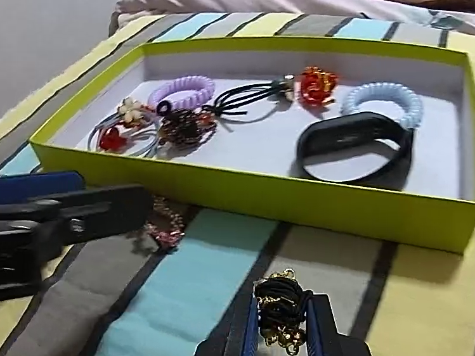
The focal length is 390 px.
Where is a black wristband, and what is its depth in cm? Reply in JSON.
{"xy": [360, 128], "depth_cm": 21.1}
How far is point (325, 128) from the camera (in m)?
0.209
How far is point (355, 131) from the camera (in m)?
0.211
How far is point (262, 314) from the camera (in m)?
0.121
